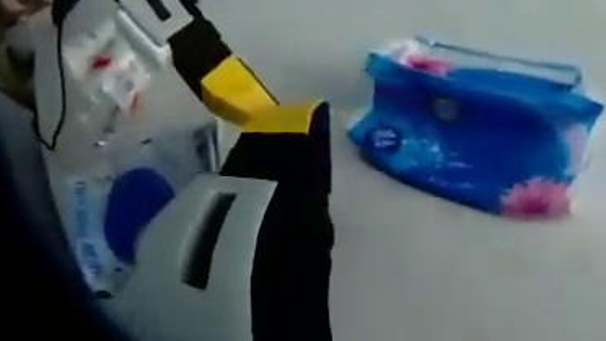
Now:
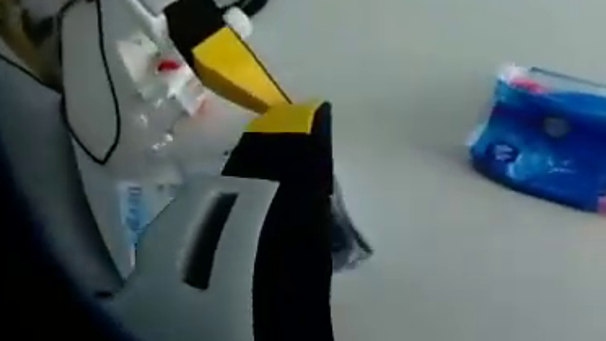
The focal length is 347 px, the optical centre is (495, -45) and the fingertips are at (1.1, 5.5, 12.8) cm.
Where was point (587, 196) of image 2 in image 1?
[488, 195]
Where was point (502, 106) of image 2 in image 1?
[381, 85]
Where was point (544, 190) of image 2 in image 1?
[437, 185]
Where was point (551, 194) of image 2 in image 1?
[445, 191]
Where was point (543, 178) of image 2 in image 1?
[432, 171]
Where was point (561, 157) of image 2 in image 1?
[452, 146]
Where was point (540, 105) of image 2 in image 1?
[429, 84]
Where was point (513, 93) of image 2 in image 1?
[398, 71]
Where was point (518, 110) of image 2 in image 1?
[399, 89]
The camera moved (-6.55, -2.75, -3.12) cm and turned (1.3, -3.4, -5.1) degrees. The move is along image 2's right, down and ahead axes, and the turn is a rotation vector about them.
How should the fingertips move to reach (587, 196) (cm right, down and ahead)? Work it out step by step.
In image 1: (488, 195)
Lens distortion: too large to triangulate
Depth by eye ~ 17.7 cm
Right of the camera ~ 5.9 cm
Down from the camera ~ 15.4 cm
Offset = (right, down, depth) - fingertips = (5.9, 15.4, 17.7) - (1.1, 5.5, 12.8) = (4.8, 9.9, 4.9) cm
Would closing now pinch that exact spot? no
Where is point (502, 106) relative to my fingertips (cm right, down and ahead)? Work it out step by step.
In image 1: (381, 85)
Lens distortion: too large to triangulate
Depth by eye ~ 21.4 cm
Right of the camera ~ 0.5 cm
Down from the camera ~ 10.0 cm
Offset = (right, down, depth) - fingertips = (0.5, 10.0, 21.4) - (1.1, 5.5, 12.8) = (-0.6, 4.5, 8.6) cm
Would closing now pinch that exact spot? no
